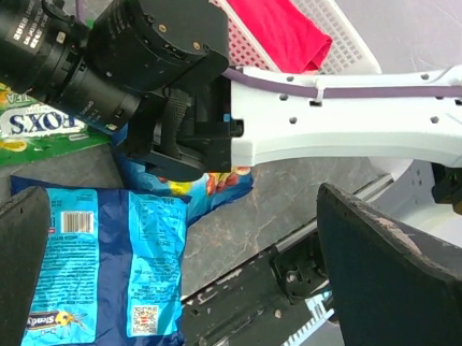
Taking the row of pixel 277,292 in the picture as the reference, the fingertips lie above it.
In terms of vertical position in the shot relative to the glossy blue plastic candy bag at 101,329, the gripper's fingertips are further up.
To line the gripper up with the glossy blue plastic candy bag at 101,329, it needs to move 8 centimetres left.
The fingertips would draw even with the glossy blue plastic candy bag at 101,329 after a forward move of 6 centimetres.
